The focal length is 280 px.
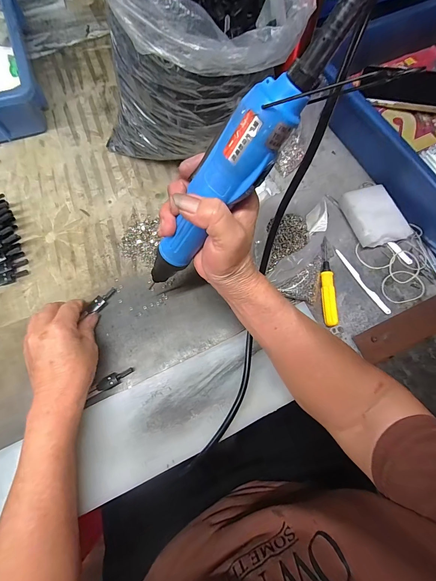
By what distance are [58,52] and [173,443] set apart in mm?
622

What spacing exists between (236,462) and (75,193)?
0.462m

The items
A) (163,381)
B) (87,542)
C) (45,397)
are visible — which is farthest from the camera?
(87,542)

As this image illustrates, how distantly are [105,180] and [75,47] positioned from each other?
0.266 m

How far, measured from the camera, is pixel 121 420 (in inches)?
12.00

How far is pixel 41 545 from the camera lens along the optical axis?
21.7 cm

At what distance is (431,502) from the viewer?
192 mm

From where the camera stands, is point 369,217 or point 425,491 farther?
point 369,217

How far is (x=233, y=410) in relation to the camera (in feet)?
0.983

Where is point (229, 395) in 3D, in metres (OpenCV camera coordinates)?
(0.013, 0.118, 0.317)

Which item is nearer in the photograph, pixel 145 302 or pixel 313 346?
pixel 313 346

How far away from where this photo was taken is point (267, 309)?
0.254 meters

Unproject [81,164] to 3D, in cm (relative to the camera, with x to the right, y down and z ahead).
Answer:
(-20.3, -18.7, 41.9)

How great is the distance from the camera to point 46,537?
221mm

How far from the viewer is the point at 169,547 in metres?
0.330

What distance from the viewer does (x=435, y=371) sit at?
2.947 feet

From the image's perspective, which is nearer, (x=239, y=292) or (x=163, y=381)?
(x=239, y=292)

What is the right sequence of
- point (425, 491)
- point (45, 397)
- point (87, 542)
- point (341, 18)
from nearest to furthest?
point (341, 18) → point (425, 491) → point (45, 397) → point (87, 542)

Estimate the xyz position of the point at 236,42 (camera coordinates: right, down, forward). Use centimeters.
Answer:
(1.6, -21.3, 24.3)

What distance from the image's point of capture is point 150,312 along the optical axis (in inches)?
14.06

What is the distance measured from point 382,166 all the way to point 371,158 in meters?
0.021

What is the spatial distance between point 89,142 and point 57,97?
0.103 metres

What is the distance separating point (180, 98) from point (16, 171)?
29.0 centimetres
